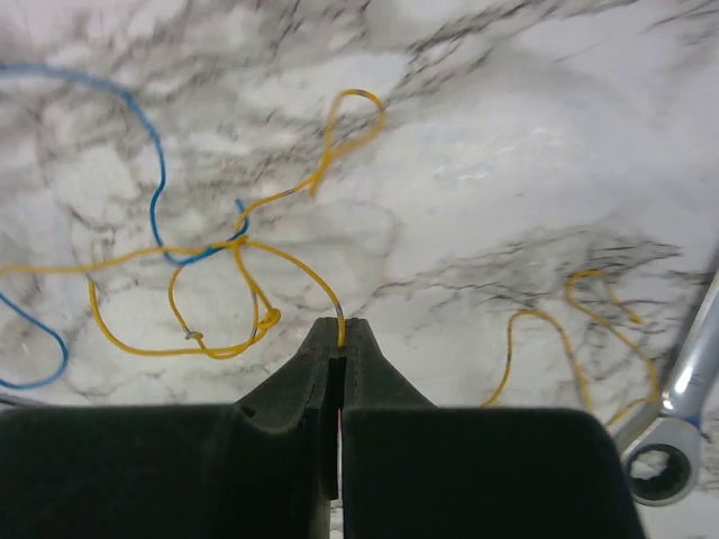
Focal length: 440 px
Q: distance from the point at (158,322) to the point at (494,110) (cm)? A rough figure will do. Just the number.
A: 19
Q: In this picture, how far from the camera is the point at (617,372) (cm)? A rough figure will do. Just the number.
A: 20
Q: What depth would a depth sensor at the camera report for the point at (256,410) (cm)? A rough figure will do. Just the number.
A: 7
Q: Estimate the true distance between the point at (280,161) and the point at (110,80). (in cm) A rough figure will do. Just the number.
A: 9
